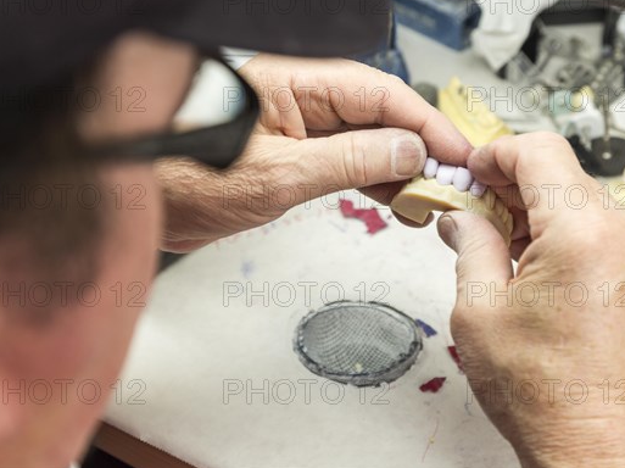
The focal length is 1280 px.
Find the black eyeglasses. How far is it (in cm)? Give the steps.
Position in the image: (194, 140)
Opposite edges: (89, 157), (257, 116)
Size in pixels = sqrt((257 - 89)^2 + (157 - 116)^2) = 173 px
Physical size ≈ 11.0 cm
Distance from the camera = focal length * physical size / size in pixels = 1280 * 11.0 / 173 = 81.4 cm
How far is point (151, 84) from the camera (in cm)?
78.1
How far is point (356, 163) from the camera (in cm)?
110.2
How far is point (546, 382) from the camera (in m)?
0.988
